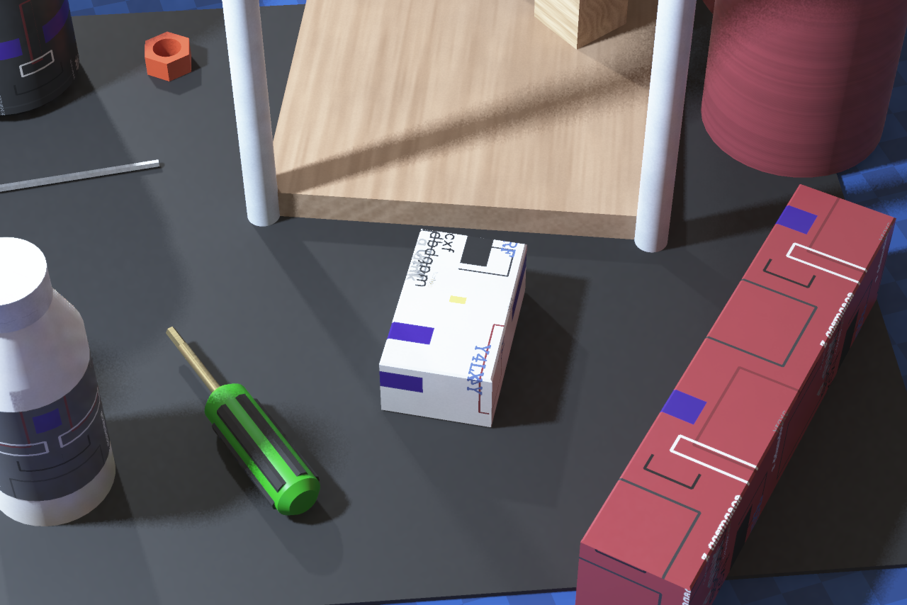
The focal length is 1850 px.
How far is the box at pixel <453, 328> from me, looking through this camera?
678 mm
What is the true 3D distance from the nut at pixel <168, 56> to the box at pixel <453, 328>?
227 mm
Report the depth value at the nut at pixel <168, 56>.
825 mm
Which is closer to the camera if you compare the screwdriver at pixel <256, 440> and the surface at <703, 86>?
the screwdriver at pixel <256, 440>
